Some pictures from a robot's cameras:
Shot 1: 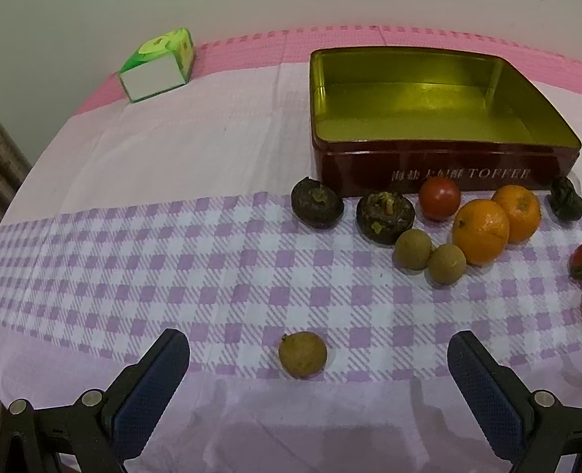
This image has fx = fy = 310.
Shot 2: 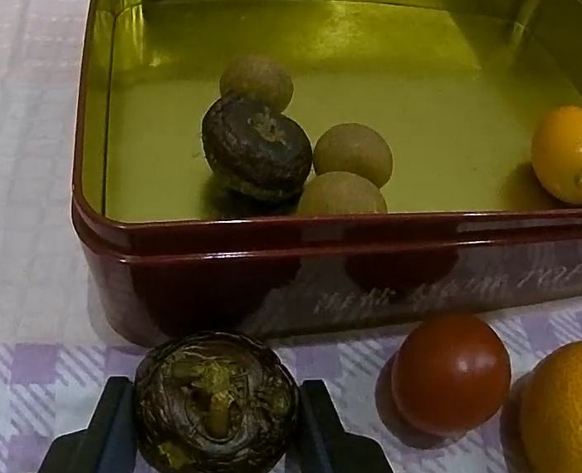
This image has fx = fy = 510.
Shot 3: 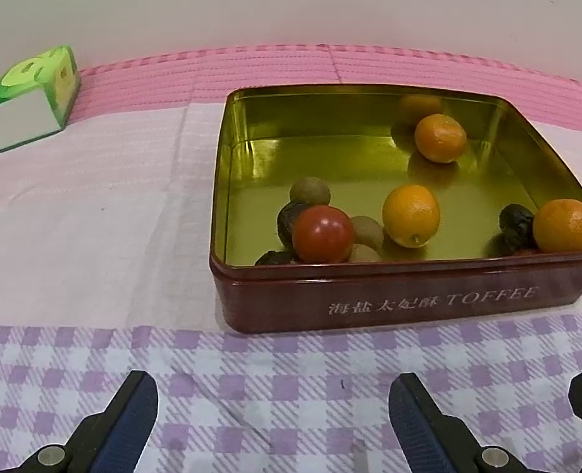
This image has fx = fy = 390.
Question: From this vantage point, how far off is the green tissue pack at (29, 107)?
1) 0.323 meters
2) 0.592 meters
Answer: 1) 0.323 meters

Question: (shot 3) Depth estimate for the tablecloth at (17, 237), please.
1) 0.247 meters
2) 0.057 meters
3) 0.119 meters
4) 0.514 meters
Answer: 1) 0.247 meters

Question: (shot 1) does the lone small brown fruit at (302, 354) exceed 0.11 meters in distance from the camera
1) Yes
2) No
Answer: 1) Yes

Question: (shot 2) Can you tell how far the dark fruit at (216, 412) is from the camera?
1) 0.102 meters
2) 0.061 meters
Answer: 1) 0.102 meters

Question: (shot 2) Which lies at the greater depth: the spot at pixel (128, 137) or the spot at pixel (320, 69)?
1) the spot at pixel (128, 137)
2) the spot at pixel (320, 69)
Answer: 2) the spot at pixel (320, 69)

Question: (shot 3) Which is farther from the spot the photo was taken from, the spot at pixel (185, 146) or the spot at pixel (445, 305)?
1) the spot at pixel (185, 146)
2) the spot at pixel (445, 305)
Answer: 1) the spot at pixel (185, 146)

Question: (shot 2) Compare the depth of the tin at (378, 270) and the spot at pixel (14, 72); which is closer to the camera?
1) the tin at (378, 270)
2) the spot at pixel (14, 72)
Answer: 1) the tin at (378, 270)

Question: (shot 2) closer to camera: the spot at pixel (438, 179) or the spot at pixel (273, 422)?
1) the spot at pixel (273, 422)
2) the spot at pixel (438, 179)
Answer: 1) the spot at pixel (273, 422)

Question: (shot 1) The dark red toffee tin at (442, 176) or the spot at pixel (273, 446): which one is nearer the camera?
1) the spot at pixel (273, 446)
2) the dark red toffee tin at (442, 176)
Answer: 1) the spot at pixel (273, 446)

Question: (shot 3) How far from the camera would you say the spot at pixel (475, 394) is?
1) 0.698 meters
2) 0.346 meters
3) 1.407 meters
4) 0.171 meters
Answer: 4) 0.171 meters

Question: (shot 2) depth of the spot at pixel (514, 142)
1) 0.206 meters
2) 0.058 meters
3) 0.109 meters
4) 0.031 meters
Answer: 1) 0.206 meters

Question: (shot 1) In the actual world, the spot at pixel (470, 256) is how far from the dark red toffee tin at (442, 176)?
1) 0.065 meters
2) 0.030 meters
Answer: 1) 0.065 meters

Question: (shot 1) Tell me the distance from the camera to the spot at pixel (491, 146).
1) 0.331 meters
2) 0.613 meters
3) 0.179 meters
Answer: 3) 0.179 meters

